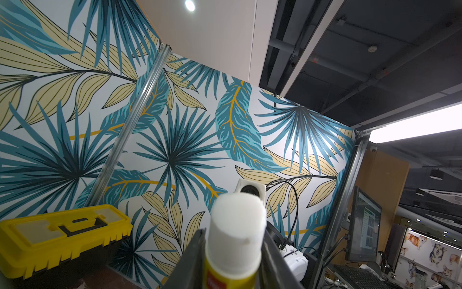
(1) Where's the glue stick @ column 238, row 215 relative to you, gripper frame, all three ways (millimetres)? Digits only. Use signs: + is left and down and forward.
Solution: (-3, -35, -16)
